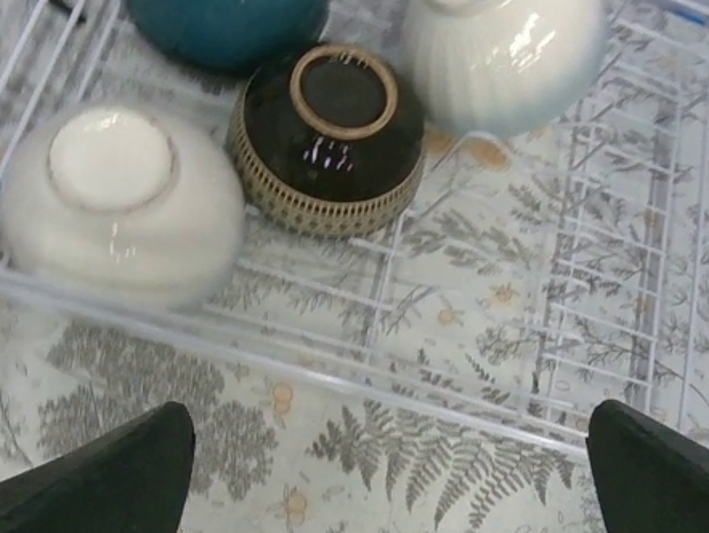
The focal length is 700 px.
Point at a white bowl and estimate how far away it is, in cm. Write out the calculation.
Location: (507, 34)
Endpoints: (403, 37), (605, 37)
Size in the image = 605 - 403 = 202 px
Real size ≈ 10.7 cm
Depth = focal length * real size / size in the image = 700 * 10.7 / 202 = 37.1 cm
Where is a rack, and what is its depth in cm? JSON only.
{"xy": [544, 296], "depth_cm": 44.1}
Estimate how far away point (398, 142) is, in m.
0.36
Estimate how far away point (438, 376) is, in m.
0.41
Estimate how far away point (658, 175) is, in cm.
49.0
